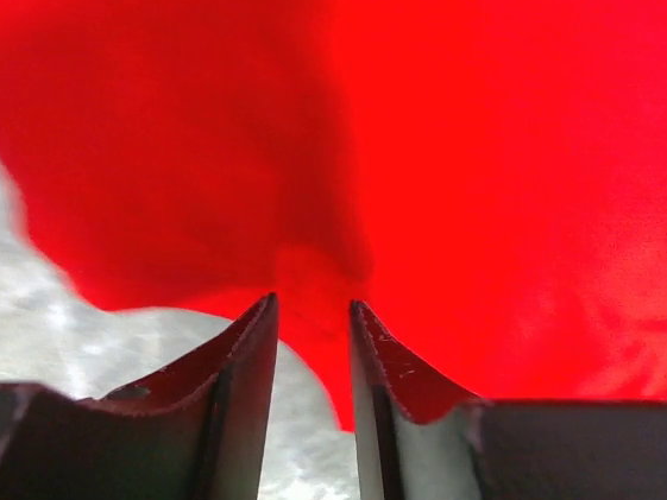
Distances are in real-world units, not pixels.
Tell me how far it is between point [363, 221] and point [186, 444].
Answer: My estimate is 117 millimetres.
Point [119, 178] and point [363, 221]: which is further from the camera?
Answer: Point [363, 221] is the farther one.
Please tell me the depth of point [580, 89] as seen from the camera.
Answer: That's 166 millimetres.
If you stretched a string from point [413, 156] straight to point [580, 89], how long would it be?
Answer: Close to 66 millimetres.
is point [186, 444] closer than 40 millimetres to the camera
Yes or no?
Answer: No
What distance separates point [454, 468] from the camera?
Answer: Roughly 39 millimetres.
